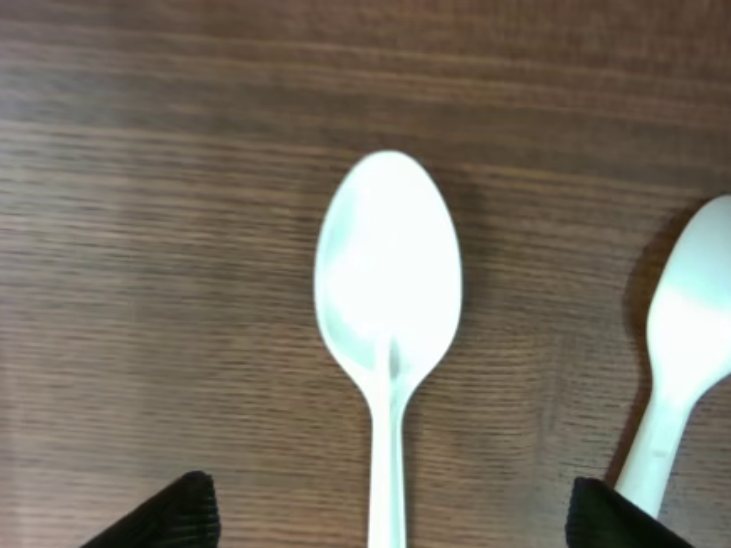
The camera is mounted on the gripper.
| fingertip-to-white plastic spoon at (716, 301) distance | 4.1 inches |
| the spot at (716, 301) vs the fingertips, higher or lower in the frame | higher |
